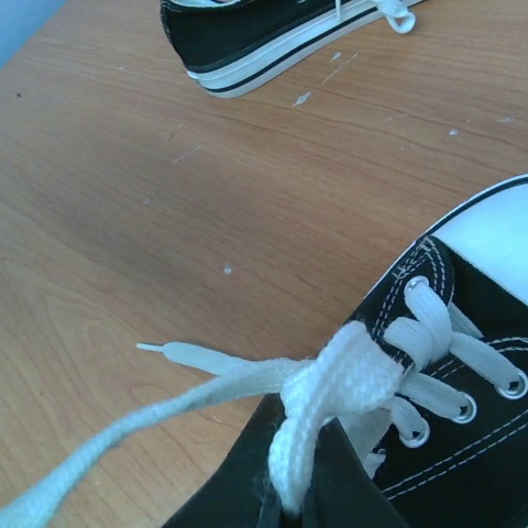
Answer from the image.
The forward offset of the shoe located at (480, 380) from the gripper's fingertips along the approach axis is 3 cm.
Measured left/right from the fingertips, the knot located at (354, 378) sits 1 cm to the right.
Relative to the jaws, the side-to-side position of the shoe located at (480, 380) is 5 cm to the right.
